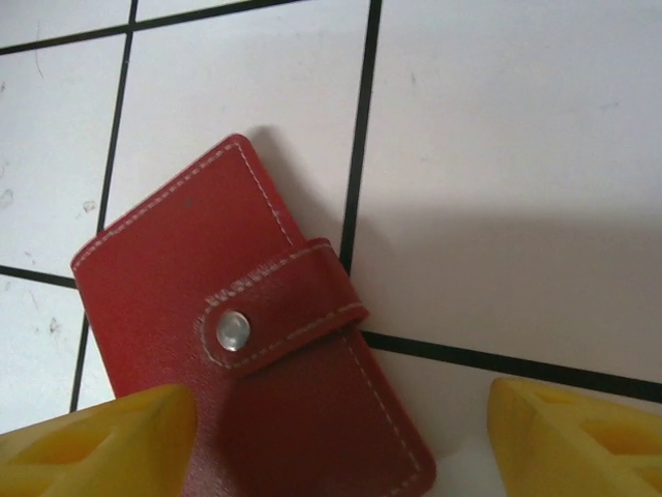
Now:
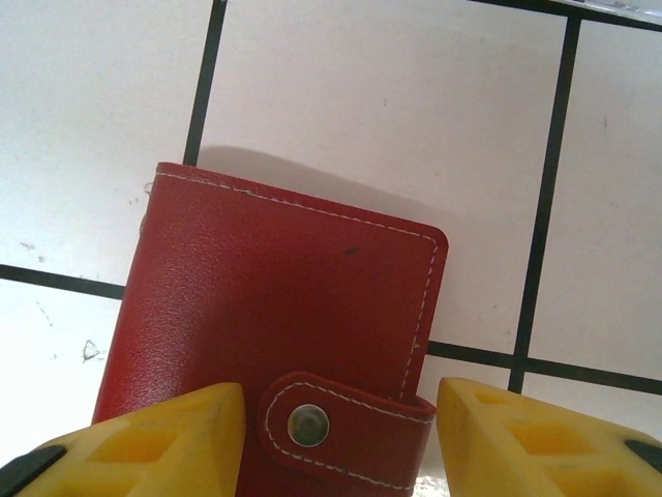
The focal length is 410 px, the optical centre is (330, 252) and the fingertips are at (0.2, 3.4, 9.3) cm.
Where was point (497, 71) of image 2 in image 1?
[309, 57]
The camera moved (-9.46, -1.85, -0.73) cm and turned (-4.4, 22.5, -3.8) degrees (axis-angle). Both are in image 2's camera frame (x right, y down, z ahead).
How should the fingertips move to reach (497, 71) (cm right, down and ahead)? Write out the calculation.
In image 1: (309, 57)
Lens distortion: small
With the camera's turn undone = (309, 57) rotated by (4.4, -22.5, 3.8) degrees = (147, -13)
Shift in x = 147 - 497 = -350 px
Pixels from centre = 147 - 330 = -183 px
Depth = (focal length · move right - pixels from centre · move ahead) / shift = (410 · (-9.46) - (-183) · (-0.73)) / (-350) = (-3878.6 - 133.59) / (-350) = -4012.19 / (-350) = 11.5 cm
Right of the camera = (x - centre x) · depth / focal length = (497 - 330) · 11.5 / 410 = 4.7 cm
Down from the camera = (y - centre y) · depth / focal length = (71 - 252) · 11.5 / 410 = -5.1 cm
From the fingertips = (right, down, depth) - fingertips = (4.7, -5.1, 11.5) - (0.2, 3.4, 9.3) = (4.5, -8.5, 2.2) cm
If I closed now, would that point be between the fingertips? no
